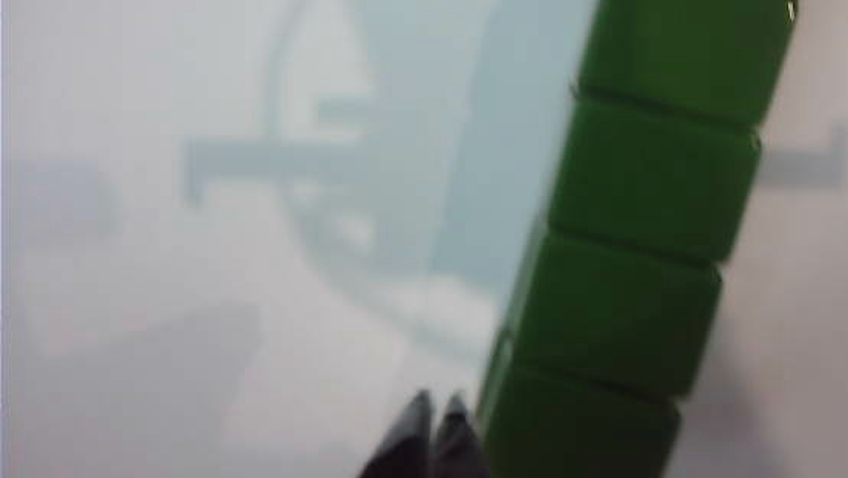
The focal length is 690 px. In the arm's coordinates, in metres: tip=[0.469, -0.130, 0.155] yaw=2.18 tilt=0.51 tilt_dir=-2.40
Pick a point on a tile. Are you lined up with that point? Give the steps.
Tile: pixel (684, 40)
Where the gripper would land: (499, 276)
Offset right in the image: about 0.043 m
Offset up in the image: about 0.064 m
Image right, in the arm's axes = (cos(yaw), sin(yaw)) = (cos(2.18), sin(2.18)) = (-0.572, 0.820)
Image up, in the arm's axes = (-sin(yaw), cos(yaw)) = (-0.820, -0.572)
Move = offset right * image right + offset up * image up = 0.043 * (-0.572, 0.820) + 0.064 * (-0.820, -0.572) = (-0.077, -0.001) m
Target = tip + move = (0.469, -0.130) + (-0.077, -0.001) = (0.392, -0.131) m
Distance to move = sqrt((-0.077)^2 + (-0.001)^2) = 0.077 m
Lined up (within 0.02 m)? 0.077 >= 0.02, so no
